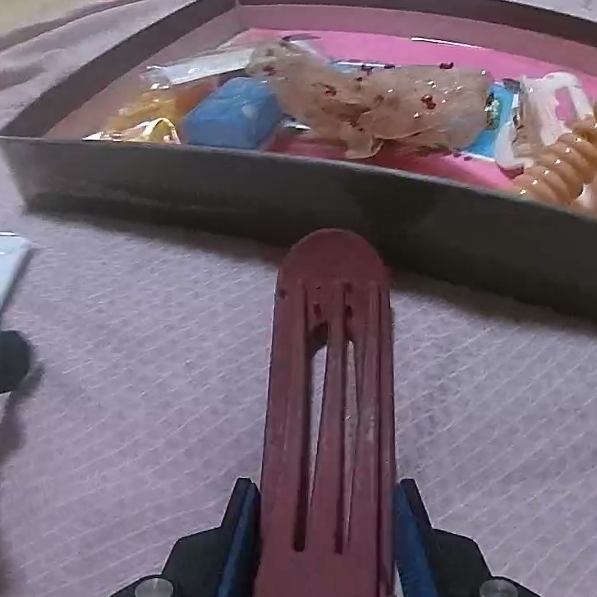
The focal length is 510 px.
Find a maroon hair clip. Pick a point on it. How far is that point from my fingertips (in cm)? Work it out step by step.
Where the fingertips would meet: at (329, 511), depth: about 12.9 cm
Maroon hair clip: at (330, 441), depth: about 11.6 cm
Ahead = object depth - fingertip depth = 11.6 - 12.9 = -1.3 cm
Right of the fingertips: about 0.0 cm
Down from the fingertips: about -2.1 cm
Straight-line distance = sqrt(ahead^2 + right^2 + down^2) = sqrt((-1.3)^2 + 0.0^2 + (-2.1)^2) = 2.5 cm
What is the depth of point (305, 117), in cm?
16.5
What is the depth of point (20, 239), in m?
0.168
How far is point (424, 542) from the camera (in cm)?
9.3
